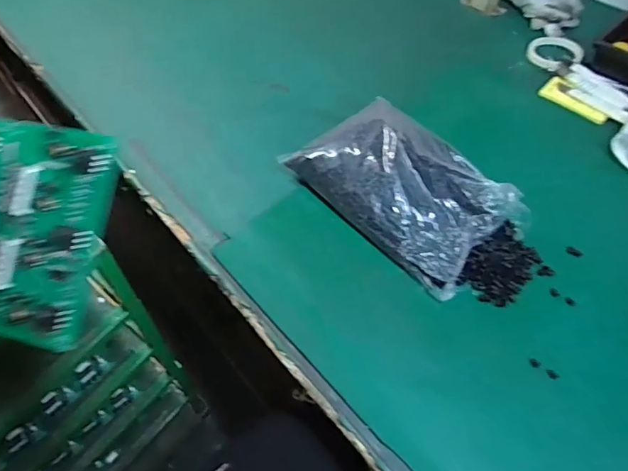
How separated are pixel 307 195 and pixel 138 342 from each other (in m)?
0.360

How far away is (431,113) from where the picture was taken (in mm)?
1274

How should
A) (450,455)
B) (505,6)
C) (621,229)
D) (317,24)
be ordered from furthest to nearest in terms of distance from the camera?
1. (317,24)
2. (505,6)
3. (621,229)
4. (450,455)

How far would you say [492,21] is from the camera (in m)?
0.998

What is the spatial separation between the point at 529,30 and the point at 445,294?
66.1cm

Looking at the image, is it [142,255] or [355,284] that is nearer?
[355,284]

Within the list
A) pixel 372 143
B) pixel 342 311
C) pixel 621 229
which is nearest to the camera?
pixel 342 311

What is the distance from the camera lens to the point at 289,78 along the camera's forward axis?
3.586 feet

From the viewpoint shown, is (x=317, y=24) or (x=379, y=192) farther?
(x=317, y=24)

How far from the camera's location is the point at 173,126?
934 millimetres

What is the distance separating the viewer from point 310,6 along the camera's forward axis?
1.107 m

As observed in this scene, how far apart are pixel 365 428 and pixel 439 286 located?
20.4cm

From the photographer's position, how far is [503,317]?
1.978 feet

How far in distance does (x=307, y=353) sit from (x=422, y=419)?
0.144 metres

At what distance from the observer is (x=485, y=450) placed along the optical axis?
532mm

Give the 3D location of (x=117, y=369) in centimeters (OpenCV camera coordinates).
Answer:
(-30.7, 20.7, 68.4)

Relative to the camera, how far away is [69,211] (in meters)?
0.332

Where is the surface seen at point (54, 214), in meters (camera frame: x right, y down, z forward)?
(-0.201, -0.016, 0.332)

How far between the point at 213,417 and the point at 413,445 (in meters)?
0.738

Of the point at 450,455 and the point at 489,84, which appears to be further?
the point at 489,84

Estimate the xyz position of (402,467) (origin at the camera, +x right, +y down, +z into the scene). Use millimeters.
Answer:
(88, 240, 494)

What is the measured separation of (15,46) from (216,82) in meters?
0.430

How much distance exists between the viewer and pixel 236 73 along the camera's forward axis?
1.099 metres
